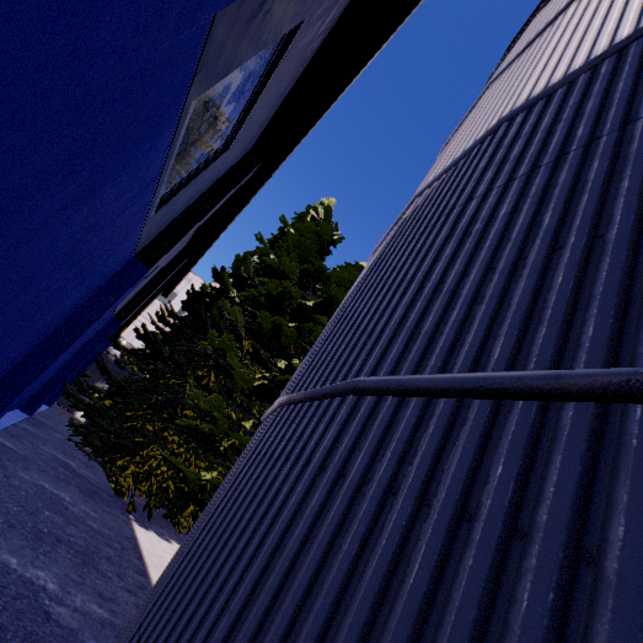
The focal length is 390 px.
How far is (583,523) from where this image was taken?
39.3 inches

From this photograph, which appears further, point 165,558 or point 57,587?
point 165,558

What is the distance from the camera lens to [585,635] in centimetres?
86

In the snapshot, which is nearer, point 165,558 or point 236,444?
point 165,558

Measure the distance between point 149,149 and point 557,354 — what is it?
205 inches

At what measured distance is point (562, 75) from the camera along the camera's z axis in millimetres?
3305

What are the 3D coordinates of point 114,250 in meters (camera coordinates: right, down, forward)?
(-4.03, -1.43, 8.04)

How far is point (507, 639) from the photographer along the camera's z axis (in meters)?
0.97

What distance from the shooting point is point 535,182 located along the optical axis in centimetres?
238

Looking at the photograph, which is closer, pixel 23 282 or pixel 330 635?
pixel 330 635

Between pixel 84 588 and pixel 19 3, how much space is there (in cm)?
678

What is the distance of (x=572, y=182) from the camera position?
6.76 ft

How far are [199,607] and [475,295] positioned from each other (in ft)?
7.24

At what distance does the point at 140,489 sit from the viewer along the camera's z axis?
1220 centimetres

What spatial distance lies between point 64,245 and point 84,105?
9.19 feet

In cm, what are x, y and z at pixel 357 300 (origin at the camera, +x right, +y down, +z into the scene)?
(37, -22, 391)

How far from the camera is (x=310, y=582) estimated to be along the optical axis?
161 centimetres

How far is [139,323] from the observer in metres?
35.9

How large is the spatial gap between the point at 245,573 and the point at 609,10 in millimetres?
5586

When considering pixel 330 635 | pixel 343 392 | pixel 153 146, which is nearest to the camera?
pixel 330 635

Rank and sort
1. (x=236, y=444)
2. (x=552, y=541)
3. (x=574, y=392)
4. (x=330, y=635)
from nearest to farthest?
1. (x=552, y=541)
2. (x=574, y=392)
3. (x=330, y=635)
4. (x=236, y=444)

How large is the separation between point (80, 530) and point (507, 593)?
8988mm

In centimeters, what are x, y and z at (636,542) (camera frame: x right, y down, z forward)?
(74, 52, 89)
